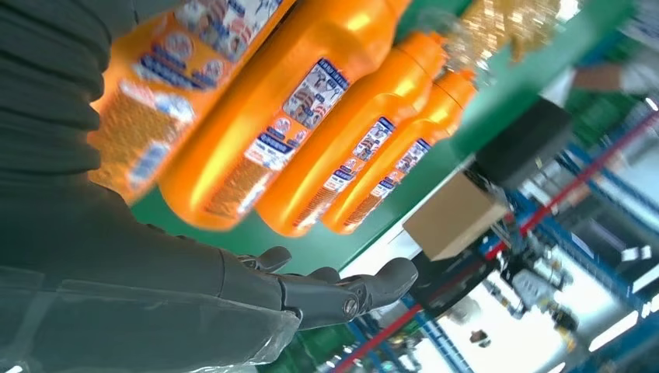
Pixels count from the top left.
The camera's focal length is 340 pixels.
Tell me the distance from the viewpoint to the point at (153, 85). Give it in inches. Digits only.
7.5
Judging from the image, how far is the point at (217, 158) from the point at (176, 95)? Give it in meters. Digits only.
0.081
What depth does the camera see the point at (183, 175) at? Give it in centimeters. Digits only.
28.0
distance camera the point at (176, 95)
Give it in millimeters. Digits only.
201
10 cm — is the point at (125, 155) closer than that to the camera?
Nope
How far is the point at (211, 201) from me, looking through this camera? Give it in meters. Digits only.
0.295
